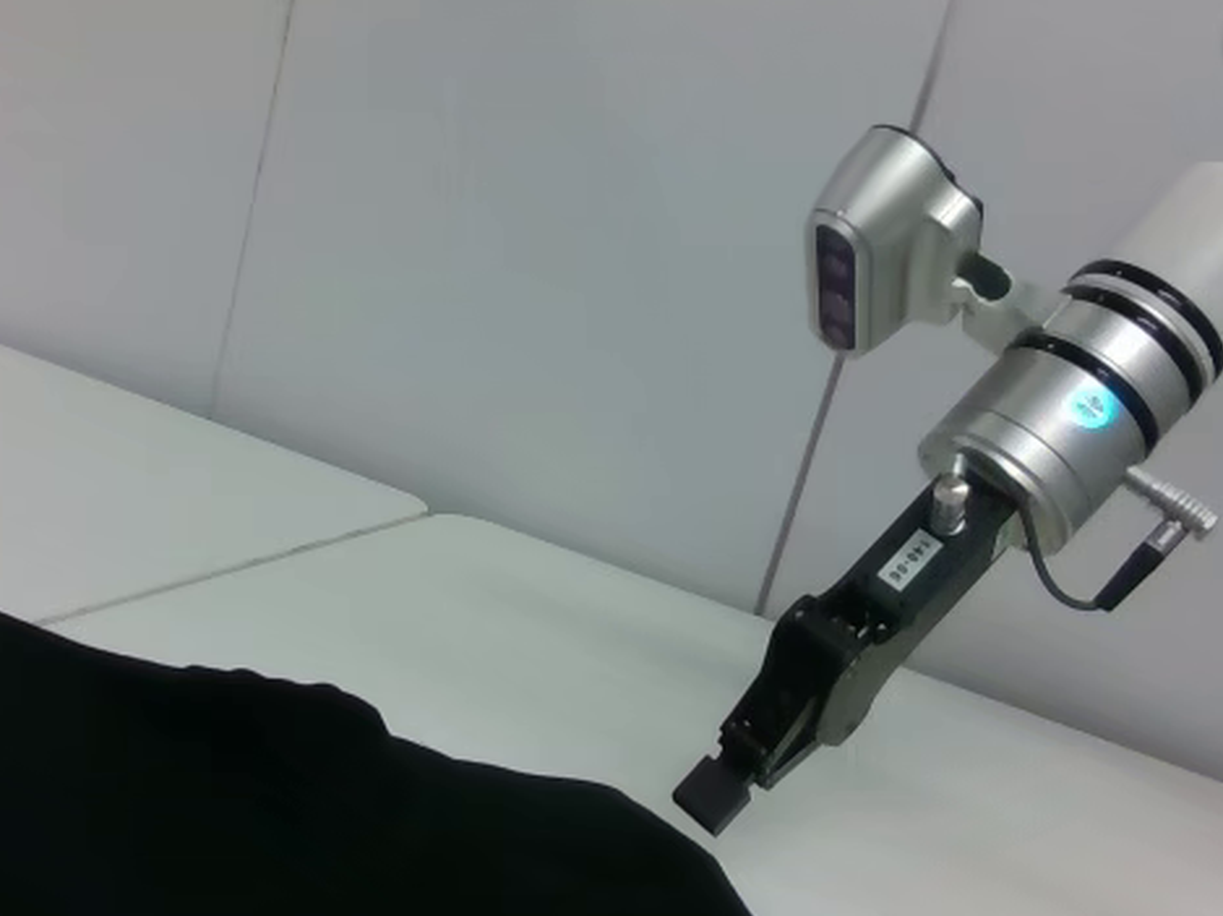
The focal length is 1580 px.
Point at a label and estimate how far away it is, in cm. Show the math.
Position in the image: (908, 562)
Edges: (889, 583), (931, 537)
Size in pixels = sqrt((931 - 889)**2 + (583 - 537)**2) = 62 px
Real size ~ 2.2 cm
Depth = focal length * real size / size in pixels = 1580 * 2.2 / 62 = 56.1 cm
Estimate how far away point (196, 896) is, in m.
0.439
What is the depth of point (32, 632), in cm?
59.0
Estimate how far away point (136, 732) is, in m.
0.528
